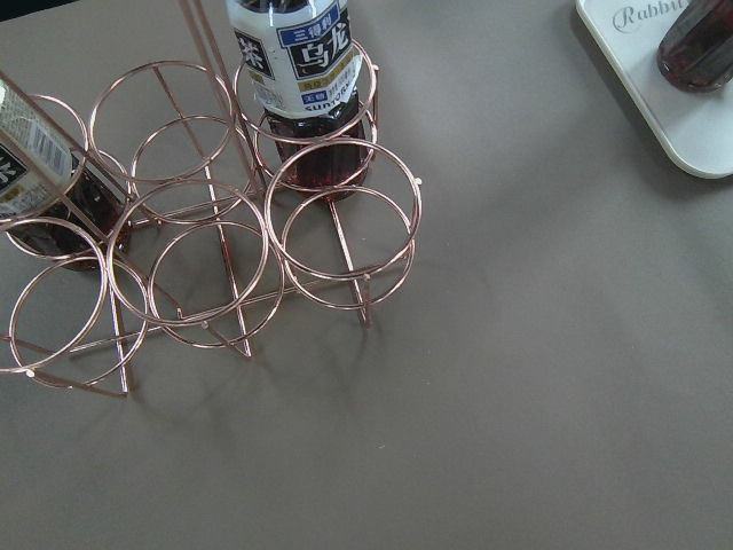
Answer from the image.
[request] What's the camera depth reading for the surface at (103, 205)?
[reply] 14.2 inches.
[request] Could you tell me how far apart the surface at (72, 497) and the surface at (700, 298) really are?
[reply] 18.4 inches.
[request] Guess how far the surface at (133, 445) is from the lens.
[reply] 14.4 inches.
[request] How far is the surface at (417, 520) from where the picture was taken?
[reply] 13.7 inches.
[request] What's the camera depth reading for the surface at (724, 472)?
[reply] 14.0 inches.
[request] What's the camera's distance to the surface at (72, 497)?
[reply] 14.0 inches.
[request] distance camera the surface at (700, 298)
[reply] 15.6 inches.
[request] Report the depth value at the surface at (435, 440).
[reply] 14.4 inches.
